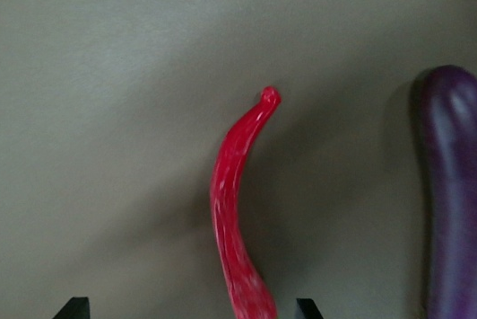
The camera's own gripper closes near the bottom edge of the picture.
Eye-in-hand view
hand-cam up/down offset from the gripper axis to the purple eggplant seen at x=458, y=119 ... Up: 3.5 inches.
lateral correction for the slim red chili pepper ... Right.
the purple eggplant horizontal side vs hand ... Right.
fingertips to the purple eggplant along approach axis ... 1.3 inches.
